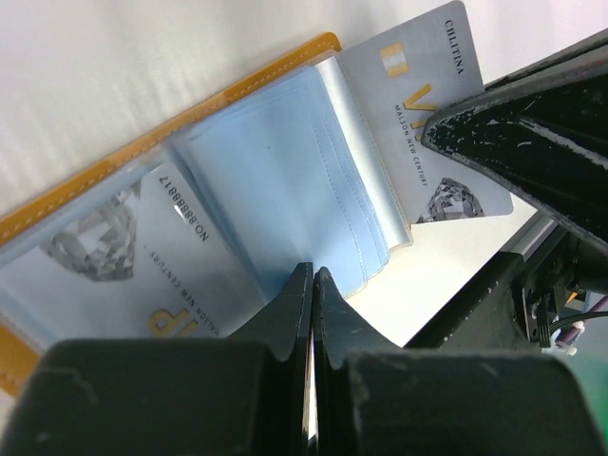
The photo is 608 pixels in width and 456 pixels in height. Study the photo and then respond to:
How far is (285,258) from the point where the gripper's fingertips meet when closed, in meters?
0.015

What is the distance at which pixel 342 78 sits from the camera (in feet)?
0.481

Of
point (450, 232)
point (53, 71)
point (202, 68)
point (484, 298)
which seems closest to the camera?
point (53, 71)

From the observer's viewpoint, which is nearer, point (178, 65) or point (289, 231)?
point (178, 65)

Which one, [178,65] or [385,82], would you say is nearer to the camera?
[178,65]

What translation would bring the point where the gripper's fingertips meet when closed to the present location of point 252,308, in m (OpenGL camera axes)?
(-0.022, -0.011, 0.011)

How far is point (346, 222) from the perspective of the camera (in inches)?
6.05

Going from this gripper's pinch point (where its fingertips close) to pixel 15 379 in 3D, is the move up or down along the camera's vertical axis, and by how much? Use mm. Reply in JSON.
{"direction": "down", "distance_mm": 23}

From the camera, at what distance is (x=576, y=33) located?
294 millimetres

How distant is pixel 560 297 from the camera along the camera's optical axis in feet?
1.009

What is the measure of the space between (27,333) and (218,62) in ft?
0.333

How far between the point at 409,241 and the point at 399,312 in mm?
46

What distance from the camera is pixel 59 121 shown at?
0.102 metres

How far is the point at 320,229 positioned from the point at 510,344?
22.7cm

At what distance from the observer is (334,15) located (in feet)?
0.499

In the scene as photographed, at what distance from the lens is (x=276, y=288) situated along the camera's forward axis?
0.142 meters

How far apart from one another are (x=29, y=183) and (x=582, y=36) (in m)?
0.392

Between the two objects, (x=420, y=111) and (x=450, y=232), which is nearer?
(x=420, y=111)

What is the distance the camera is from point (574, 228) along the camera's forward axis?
0.401 ft

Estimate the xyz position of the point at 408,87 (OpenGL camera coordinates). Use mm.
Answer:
(39, 54, -142)

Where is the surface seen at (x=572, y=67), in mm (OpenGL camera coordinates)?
(76, 46, -106)

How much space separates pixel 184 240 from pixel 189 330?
0.101 ft

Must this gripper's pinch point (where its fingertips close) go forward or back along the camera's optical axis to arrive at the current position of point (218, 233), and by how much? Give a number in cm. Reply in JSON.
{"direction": "back", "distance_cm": 2.3}

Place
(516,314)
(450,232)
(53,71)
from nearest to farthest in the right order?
1. (53,71)
2. (450,232)
3. (516,314)

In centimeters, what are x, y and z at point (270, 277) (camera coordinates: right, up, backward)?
(-1.4, -1.8, -14.0)

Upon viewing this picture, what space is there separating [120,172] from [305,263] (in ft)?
0.233

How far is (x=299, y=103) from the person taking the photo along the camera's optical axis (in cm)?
13.4
